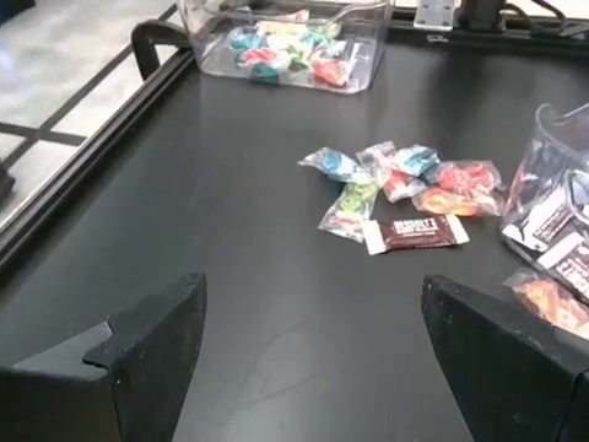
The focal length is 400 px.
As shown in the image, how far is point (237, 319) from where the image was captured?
0.943 ft

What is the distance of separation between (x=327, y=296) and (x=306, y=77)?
0.297 metres

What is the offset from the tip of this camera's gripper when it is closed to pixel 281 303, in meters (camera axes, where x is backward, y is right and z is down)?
(-0.185, -0.016, 0.041)

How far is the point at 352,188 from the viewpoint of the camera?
36.5 cm

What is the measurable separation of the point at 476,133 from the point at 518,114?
0.196 feet

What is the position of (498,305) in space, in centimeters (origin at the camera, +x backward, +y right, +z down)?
(-8.6, 4.4, 1.8)

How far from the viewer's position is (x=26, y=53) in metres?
2.433

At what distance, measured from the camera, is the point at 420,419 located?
0.787 ft

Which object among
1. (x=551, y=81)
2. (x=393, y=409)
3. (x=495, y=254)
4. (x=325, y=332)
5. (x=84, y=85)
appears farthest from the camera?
(x=84, y=85)

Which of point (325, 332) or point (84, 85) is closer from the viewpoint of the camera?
point (325, 332)

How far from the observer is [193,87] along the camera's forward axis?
0.501 metres

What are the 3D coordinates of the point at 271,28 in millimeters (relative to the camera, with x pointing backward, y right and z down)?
(-546, -32, -264)

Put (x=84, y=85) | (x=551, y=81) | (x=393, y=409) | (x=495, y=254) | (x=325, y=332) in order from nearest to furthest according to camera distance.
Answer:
(x=393, y=409) < (x=325, y=332) < (x=495, y=254) < (x=551, y=81) < (x=84, y=85)

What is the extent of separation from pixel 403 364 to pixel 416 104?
0.993 feet

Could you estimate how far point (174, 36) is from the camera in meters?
0.522

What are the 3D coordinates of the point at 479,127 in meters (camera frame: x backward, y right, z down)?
(-0.422, 0.193, -0.098)

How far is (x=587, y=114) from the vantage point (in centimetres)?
30.4

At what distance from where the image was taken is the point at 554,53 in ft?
1.680

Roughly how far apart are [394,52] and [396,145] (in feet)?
0.640

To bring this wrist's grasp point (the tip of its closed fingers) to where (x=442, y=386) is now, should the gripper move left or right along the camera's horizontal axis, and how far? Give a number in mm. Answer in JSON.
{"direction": "right", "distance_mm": 87}

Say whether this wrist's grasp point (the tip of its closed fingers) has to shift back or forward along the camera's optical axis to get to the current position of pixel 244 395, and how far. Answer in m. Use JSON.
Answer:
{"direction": "forward", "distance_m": 0.142}

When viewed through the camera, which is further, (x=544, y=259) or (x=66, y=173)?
(x=66, y=173)

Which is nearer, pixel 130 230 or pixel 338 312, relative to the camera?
pixel 338 312

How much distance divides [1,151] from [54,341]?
6.404ft

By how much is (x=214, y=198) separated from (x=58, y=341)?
17.1cm

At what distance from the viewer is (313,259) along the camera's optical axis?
0.319 m

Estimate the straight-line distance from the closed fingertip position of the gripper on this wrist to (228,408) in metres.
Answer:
0.176
